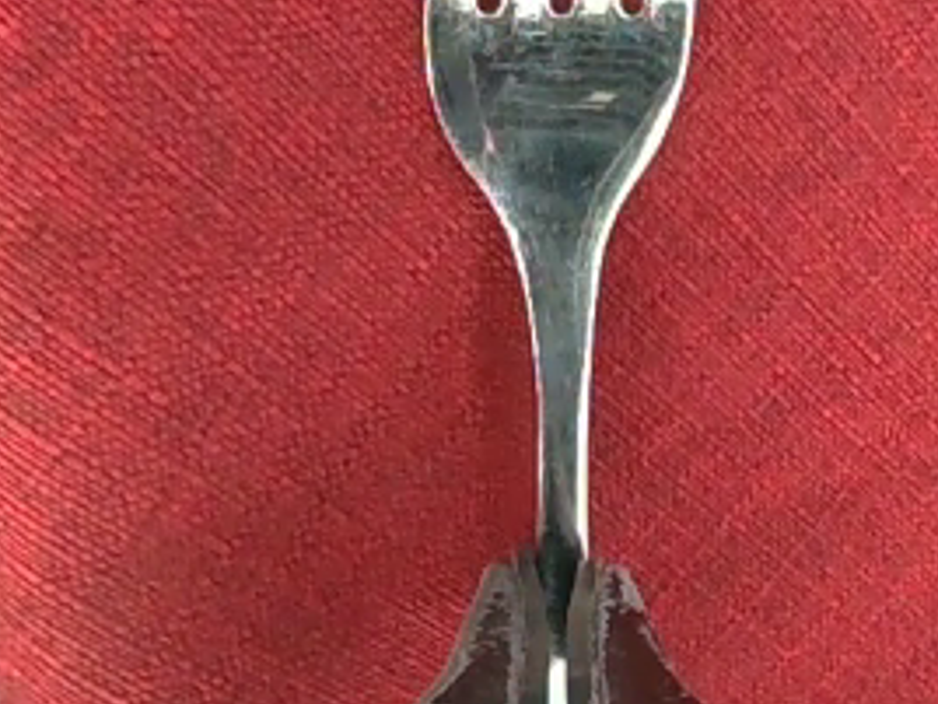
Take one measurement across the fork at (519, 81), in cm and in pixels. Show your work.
Actual size ≈ 2.4 cm
Edge pixels: (430, 70), (673, 100)
Apparent size = √((673 - 430)² + (100 - 70)²) = 245 px
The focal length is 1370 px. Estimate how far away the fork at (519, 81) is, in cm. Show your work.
Depth = focal length · actual size / apparent size = 1370 · 2.4 / 245 = 13.4 cm
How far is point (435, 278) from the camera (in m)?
0.139
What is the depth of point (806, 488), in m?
0.163
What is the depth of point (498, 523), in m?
0.150
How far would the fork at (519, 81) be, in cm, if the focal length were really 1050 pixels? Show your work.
Depth = focal length · actual size / apparent size = 1050 · 2.4 / 245 = 10.3 cm
